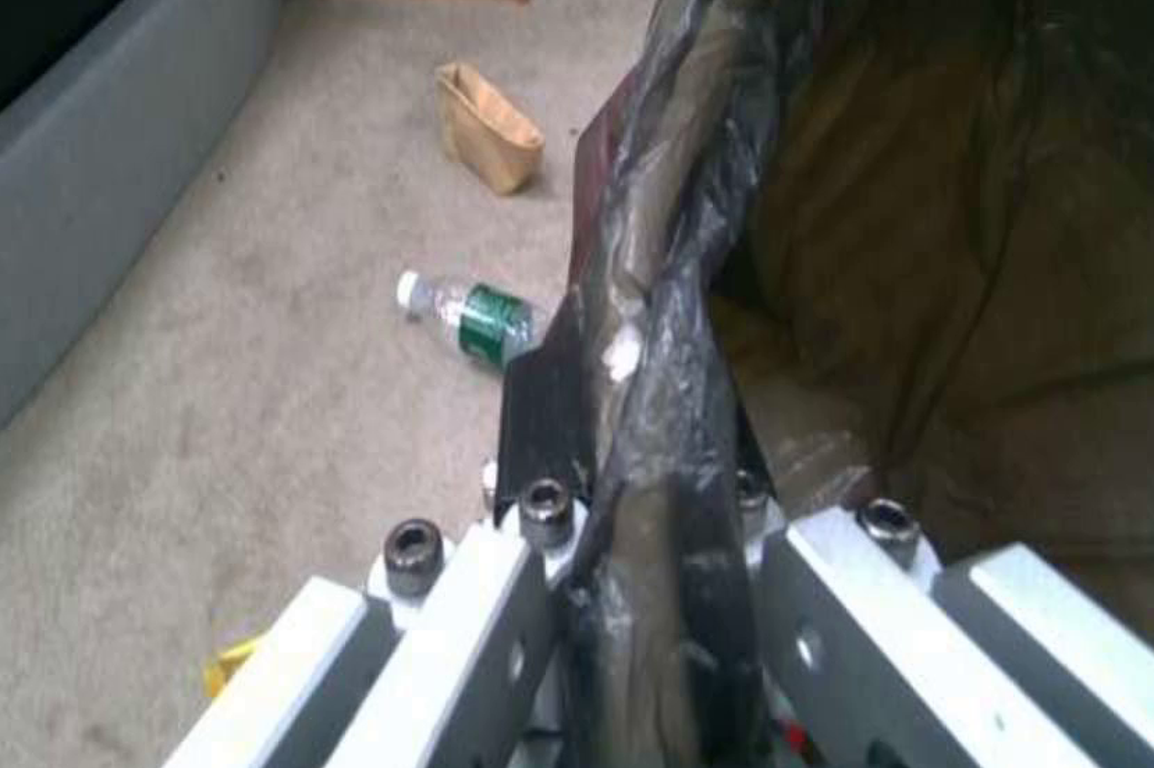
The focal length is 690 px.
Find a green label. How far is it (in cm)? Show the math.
Position in the image: (492, 312)
Endpoints: (462, 312), (509, 333)
Apparent size = sqrt((509 - 462)**2 + (333 - 312)**2) = 51 px
Real size ~ 5.1 cm
Depth = focal length * real size / apparent size = 690 * 5.1 / 51 = 69.0 cm
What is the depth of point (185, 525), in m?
0.613
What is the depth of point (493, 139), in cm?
84.7
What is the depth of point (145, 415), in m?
0.681
